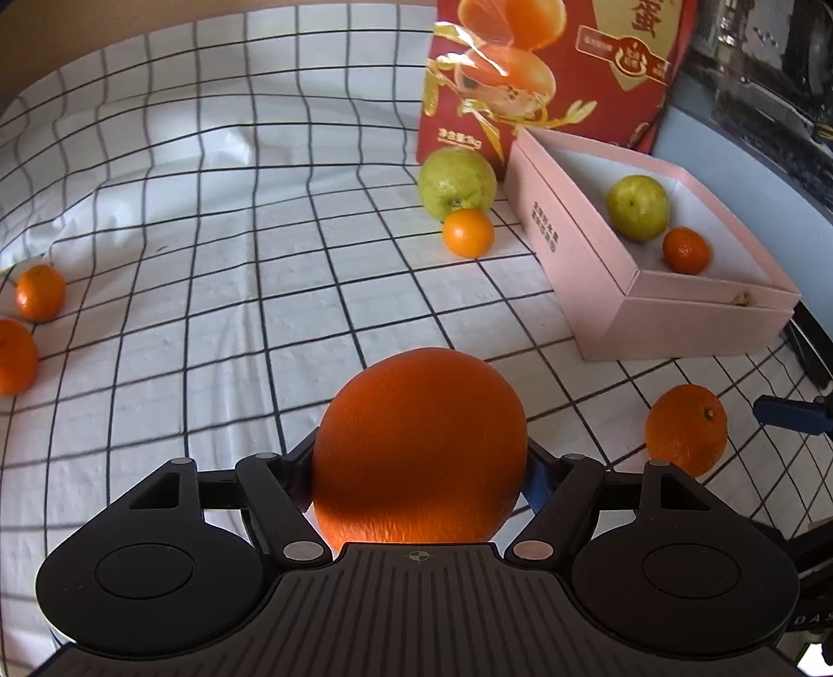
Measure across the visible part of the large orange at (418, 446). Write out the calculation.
True span ≈ 6.1 cm
Endpoints: (313, 452), (526, 440)
Apparent span = √((526 − 313)² + (452 − 440)²) = 213 px
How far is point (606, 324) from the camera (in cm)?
18.5
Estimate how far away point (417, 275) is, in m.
0.240
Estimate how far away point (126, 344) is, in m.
0.183
